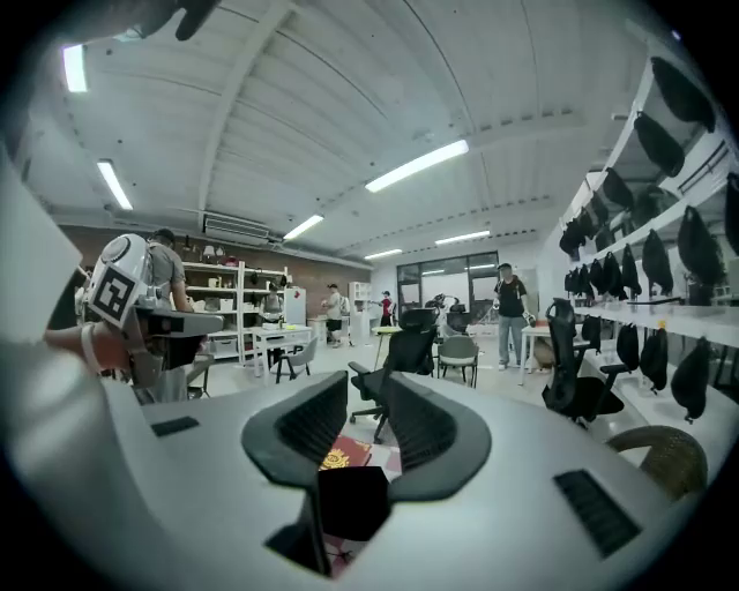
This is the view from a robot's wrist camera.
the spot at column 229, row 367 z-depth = 2501 millimeters
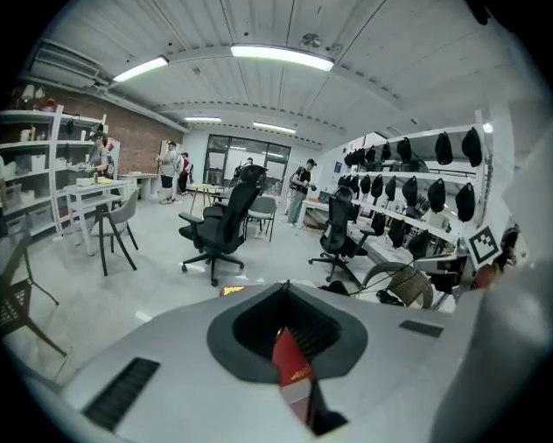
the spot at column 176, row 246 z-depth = 1557 millimeters
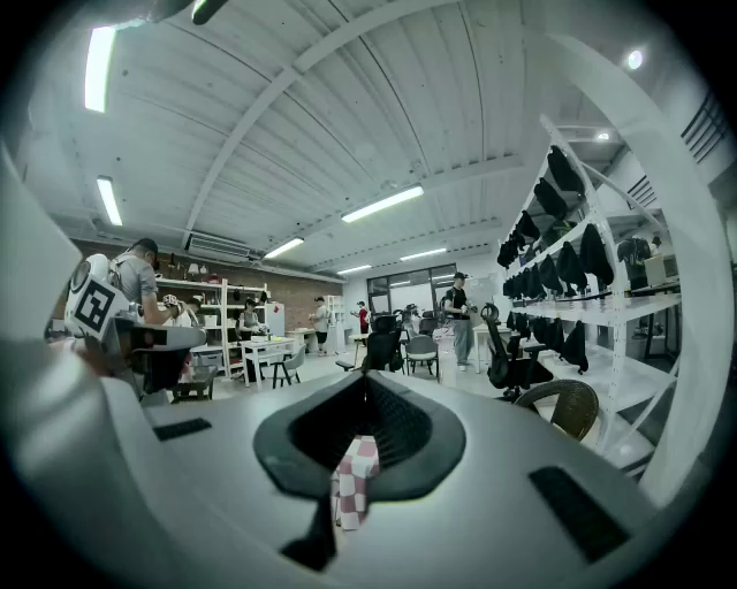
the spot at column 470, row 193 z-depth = 2397 millimeters
